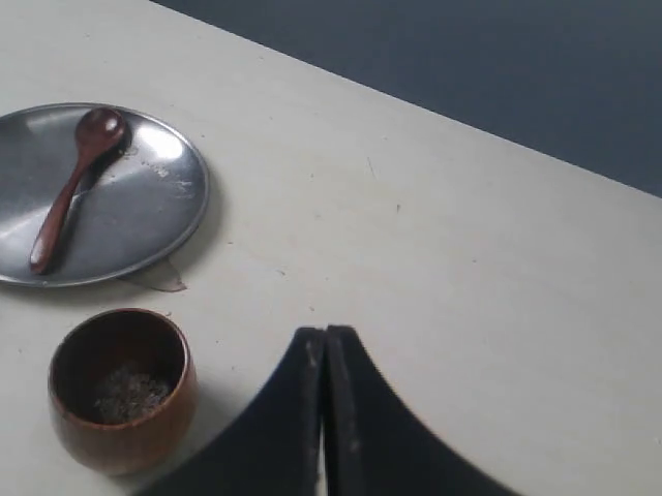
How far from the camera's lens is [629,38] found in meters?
0.702

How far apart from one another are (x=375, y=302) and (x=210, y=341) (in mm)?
133

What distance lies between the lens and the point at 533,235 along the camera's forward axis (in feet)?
1.654

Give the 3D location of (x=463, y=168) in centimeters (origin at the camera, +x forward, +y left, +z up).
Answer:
(55.0, -14.5, 6.3)

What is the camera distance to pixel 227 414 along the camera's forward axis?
32.7 centimetres

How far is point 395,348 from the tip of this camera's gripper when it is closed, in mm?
277

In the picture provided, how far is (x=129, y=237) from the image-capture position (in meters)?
0.394

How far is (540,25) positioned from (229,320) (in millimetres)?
628

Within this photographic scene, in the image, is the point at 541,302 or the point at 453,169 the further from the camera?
the point at 453,169

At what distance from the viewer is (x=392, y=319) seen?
1.321 ft

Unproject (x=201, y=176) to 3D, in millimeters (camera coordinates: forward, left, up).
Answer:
(439, 111, 44)

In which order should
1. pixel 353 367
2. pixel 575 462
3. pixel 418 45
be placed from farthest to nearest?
pixel 418 45 > pixel 575 462 > pixel 353 367

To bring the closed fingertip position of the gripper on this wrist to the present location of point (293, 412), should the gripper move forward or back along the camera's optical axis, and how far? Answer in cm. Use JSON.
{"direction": "back", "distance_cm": 4.1}

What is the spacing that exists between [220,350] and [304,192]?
0.176m

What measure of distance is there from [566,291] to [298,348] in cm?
42.4

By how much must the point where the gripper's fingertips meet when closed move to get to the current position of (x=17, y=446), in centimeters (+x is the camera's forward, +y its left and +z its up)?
(17.0, 17.6, -9.2)

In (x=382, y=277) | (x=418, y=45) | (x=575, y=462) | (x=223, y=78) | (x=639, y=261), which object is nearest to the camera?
(x=575, y=462)

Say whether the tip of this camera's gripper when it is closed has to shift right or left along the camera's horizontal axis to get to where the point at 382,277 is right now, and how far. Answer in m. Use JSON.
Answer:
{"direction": "right", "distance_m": 0.045}

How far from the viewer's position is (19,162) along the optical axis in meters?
0.419

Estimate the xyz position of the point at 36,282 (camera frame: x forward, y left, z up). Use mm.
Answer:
(340, 194, -37)

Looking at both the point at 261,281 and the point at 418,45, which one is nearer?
the point at 261,281

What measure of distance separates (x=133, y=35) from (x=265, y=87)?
16.3 centimetres

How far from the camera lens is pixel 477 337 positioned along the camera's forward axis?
0.409 m

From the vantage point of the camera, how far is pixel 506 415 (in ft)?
1.212

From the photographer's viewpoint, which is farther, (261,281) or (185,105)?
(185,105)

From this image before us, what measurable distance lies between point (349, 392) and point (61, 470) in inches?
10.84

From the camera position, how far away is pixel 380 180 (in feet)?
1.672
